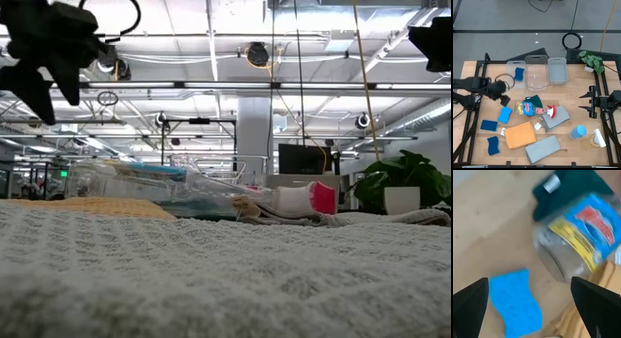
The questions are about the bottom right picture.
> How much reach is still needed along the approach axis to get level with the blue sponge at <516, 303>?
Along the tool axis, the blue sponge at <516, 303> sits beyond the tool tip by 11.5 centimetres.
